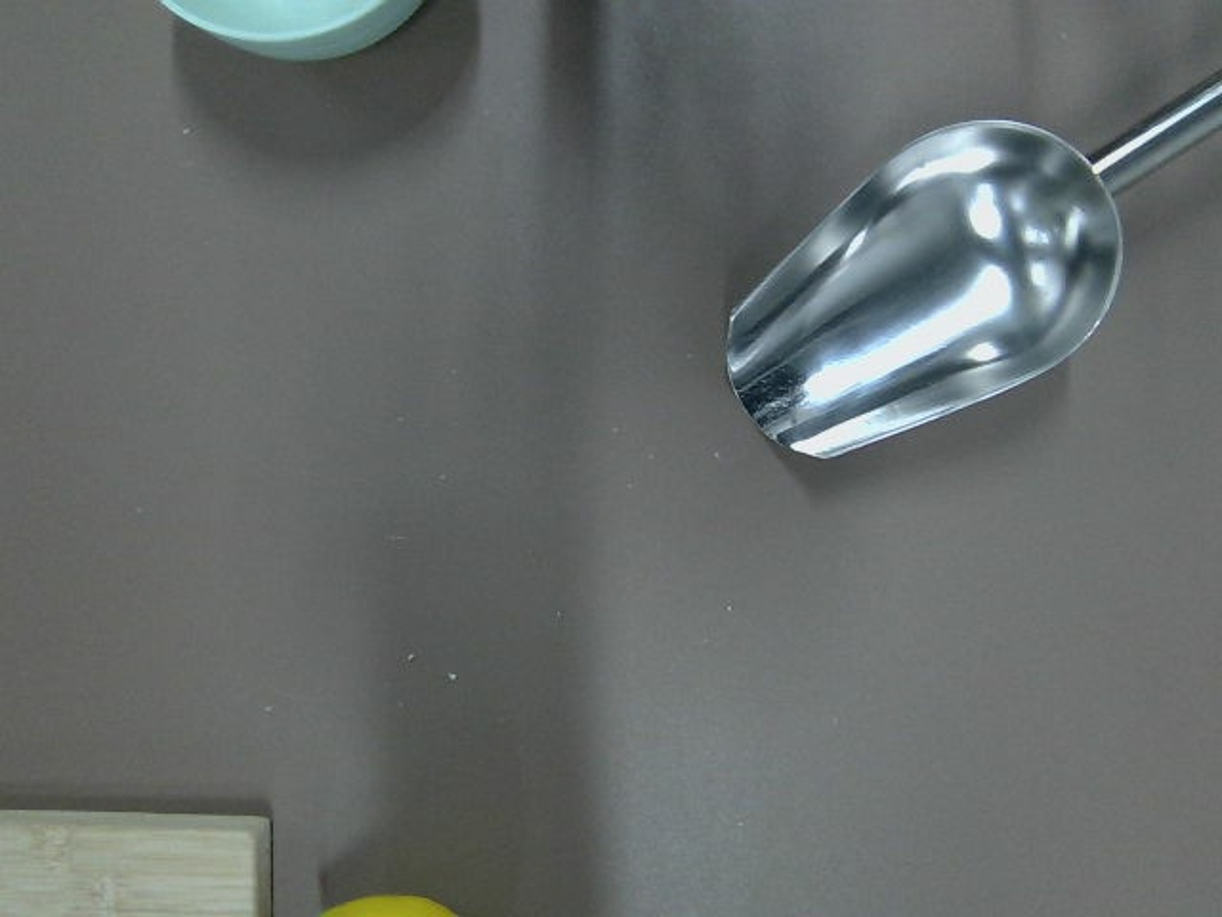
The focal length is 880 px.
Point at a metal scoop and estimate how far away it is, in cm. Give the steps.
Position in the image: (965, 268)
Opposite edges: (938, 130), (1034, 376)
Size in pixels = sqrt((1034 - 938)^2 + (376 - 130)^2) = 264 px
Actual size ≈ 9.9 cm
Distance from the camera = focal length * actual size / size in pixels = 880 * 9.9 / 264 = 33.0 cm
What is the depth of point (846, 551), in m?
0.36
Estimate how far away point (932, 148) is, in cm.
33.3
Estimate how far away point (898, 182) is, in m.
0.34
